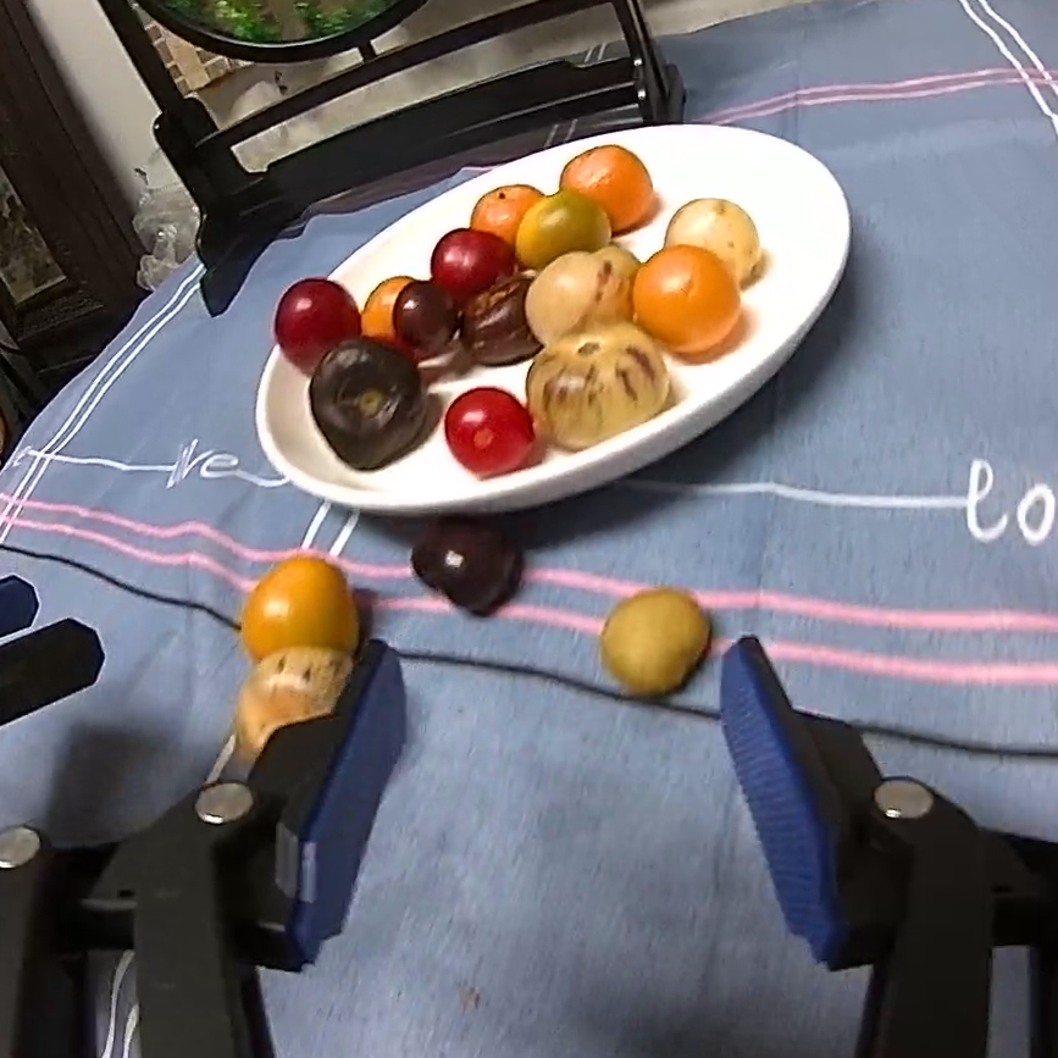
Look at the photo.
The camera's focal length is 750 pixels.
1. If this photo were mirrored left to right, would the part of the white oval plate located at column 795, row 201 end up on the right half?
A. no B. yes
A
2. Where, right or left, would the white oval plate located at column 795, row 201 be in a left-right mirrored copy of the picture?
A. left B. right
A
